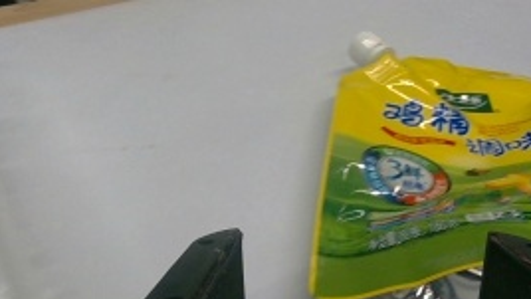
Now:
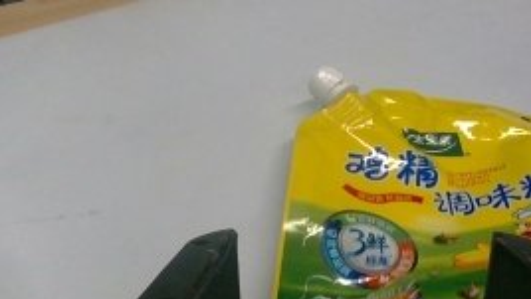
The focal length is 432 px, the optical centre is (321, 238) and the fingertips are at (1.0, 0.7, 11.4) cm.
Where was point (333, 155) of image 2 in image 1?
[372, 104]
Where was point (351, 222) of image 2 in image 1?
[389, 154]
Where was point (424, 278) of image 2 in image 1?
[458, 196]
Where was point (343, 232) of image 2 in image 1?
[382, 161]
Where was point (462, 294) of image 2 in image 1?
[494, 200]
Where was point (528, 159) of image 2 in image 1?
out of view
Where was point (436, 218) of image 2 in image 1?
[468, 158]
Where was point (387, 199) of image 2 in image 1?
[421, 141]
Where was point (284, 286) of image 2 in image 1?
[328, 197]
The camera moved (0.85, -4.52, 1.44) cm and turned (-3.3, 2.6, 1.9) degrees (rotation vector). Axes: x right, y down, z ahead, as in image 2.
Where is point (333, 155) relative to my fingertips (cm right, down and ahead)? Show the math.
Same point in image 1: (372, 104)
Lens distortion: small
Corrected for the turn = (372, 104) rotated by (3.3, -2.6, -1.9) degrees = (348, 75)
Shift in y = 75 − 155 = -80 px
Pixels from centre = 75 − 238 = -163 px
Depth = (focal length × move down − pixels from centre × move ahead) ÷ shift = (432 × (-4.52) − (-163) × 1.44) ÷ (-80) = (-1952.64 − (-234.72)) ÷ (-80) = -1717.92 ÷ (-80) = 21.5 cm
Right of the camera = (x − centre x) × depth ÷ focal length = (333 − 321) × 21.5 ÷ 432 = 0.6 cm
Down from the camera = (y − centre y) × depth ÷ focal length = (155 − 238) × 21.5 ÷ 432 = -4.1 cm
Offset = (right, down, depth) − fingertips = (0.6, -4.1, 21.5) − (1.0, 0.7, 11.4) = (-0.4, -4.8, 10.1) cm
Would the fingertips close on that exact spot? no
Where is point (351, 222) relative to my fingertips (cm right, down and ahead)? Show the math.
Same point in image 1: (389, 154)
Lens distortion: small
Corrected for the turn = (389, 154) rotated by (3.3, -2.6, -1.9) degrees = (367, 127)
Shift in y = 127 − 222 = -95 px
Pixels from centre = 127 − 238 = -111 px
Depth = (focal length × move down − pixels from centre × move ahead) ÷ shift = (432 × (-4.52) − (-111) × 1.44) ÷ (-95) = (-1952.64 − (-159.84)) ÷ (-95) = -1792.8 ÷ (-95) = 18.9 cm
Right of the camera = (x − centre x) × depth ÷ focal length = (351 − 321) × 18.9 ÷ 432 = 1.3 cm
Down from the camera = (y − centre y) × depth ÷ focal length = (222 − 238) × 18.9 ÷ 432 = -0.7 cm
Offset = (right, down, depth) − fingertips = (1.3, -0.7, 18.9) − (1.0, 0.7, 11.4) = (0.3, -1.4, 7.5) cm
Would the fingertips close on that exact spot? no
